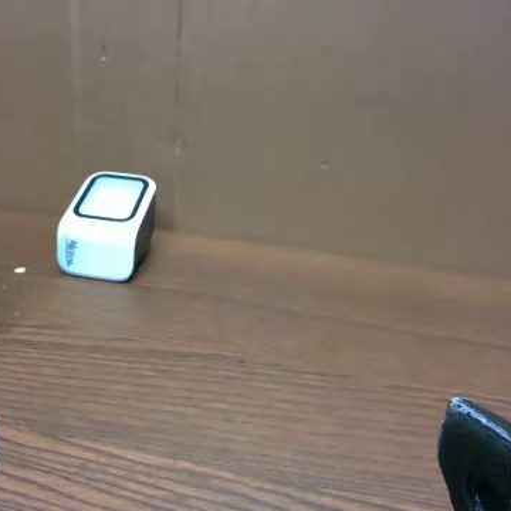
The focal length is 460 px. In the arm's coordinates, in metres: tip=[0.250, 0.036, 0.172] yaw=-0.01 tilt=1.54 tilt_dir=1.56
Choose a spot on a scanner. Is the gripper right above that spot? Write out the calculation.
Scanner: at (107, 229)
Where the gripper would land: below the image
Gap right in the image ≈ -0.112 m
Gap up in the image ≈ 0.390 m
Image right, in the arm's axes = (cos(yaw), sin(yaw)) = (cos(-0.01), sin(-0.01)) = (1.000, -0.010)
Image up, in the arm's axes = (-sin(yaw), cos(yaw)) = (0.010, 1.000)
Move = gap right × image right + gap up × image up = -0.112 × (1.000, -0.010) + 0.390 × (0.010, 1.000) = (-0.108, 0.391) m
Target = tip + move = (0.250, 0.036) + (-0.108, 0.391) = (0.142, 0.427) m
Distance to move = √((-0.108)² + 0.391²) = 0.406 m
Lined up (within 0.02 m)? 0.406 ≥ 0.02, so no
